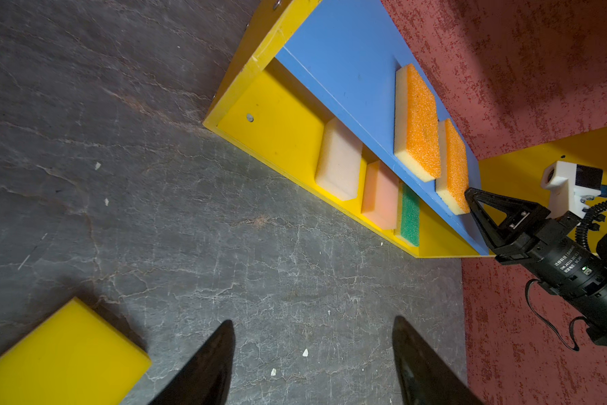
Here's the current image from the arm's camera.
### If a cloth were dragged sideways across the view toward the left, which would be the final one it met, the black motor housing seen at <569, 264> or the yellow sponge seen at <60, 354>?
the yellow sponge

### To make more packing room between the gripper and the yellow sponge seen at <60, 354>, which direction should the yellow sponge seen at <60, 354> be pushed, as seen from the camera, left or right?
left

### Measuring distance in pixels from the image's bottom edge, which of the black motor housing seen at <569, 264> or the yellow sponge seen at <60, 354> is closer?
the yellow sponge

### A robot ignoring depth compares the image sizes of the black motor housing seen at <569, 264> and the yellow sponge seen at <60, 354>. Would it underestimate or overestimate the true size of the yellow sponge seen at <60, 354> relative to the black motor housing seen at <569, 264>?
overestimate

